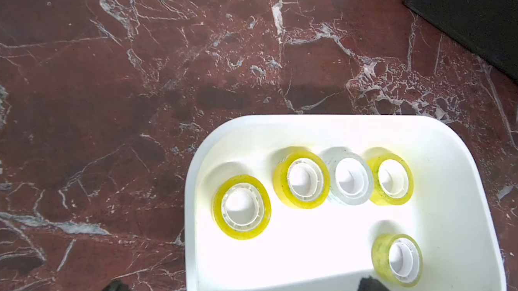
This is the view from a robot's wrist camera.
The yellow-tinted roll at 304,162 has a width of 5 cm.
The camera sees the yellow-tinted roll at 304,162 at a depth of 24 cm.
